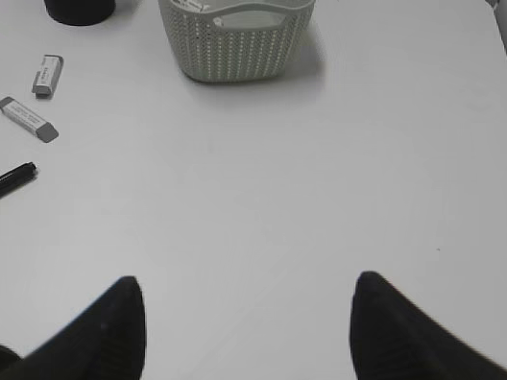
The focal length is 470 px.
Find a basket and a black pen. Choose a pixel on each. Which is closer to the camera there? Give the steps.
Basket: at (226, 40), depth ≈ 44.2 cm
Black pen: at (25, 173), depth ≈ 40.1 cm
Compare the depths: 40.1 < 44.2
Closer: black pen
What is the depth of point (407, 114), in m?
0.493
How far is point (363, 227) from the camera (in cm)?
40.7
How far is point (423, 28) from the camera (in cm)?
58.1
